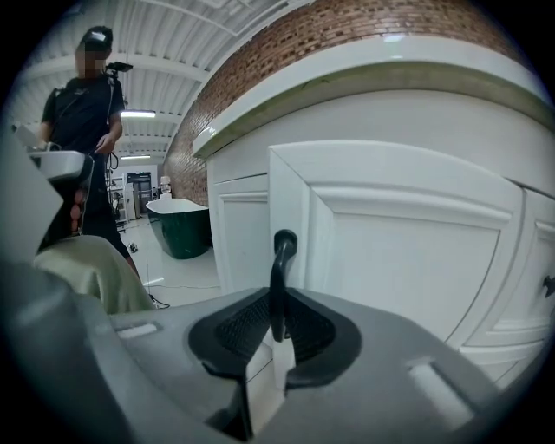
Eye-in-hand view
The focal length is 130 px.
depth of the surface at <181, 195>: 88.5 inches
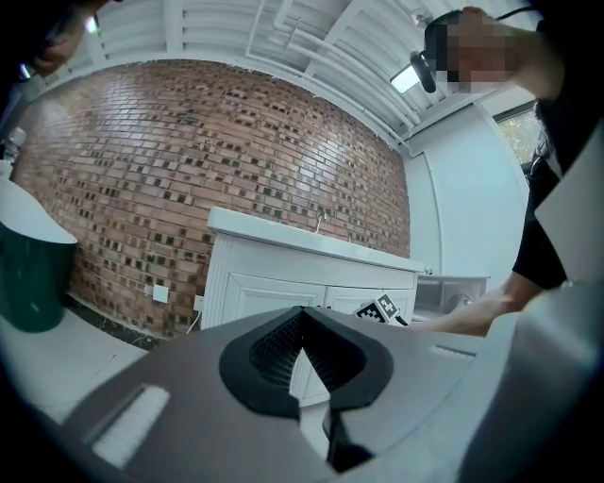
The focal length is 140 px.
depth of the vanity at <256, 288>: 13.7 inches
